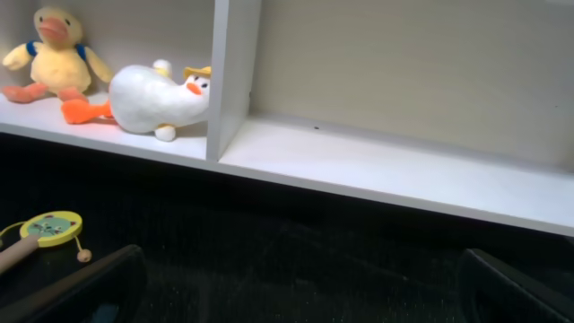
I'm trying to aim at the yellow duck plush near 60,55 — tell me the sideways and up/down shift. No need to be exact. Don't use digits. Left by twelve inches / up by one inch
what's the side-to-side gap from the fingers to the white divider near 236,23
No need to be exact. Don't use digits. Left by two inches
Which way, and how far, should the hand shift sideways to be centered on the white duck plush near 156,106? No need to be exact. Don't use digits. Left by six inches
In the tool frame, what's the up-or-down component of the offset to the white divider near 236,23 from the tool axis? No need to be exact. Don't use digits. Up by two inches
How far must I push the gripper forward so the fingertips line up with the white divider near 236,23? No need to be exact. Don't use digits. Ten inches
